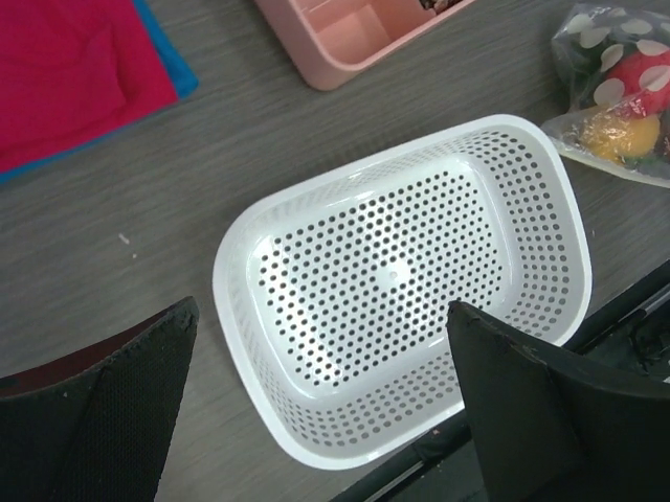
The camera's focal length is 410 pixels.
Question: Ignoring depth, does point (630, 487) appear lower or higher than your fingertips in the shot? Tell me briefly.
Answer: Point (630, 487) is lower in the shot.

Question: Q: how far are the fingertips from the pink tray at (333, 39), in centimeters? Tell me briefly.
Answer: Straight-line range from the fingertips to the pink tray at (333, 39): 35.2 cm.

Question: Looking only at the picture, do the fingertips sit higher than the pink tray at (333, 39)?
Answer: No.

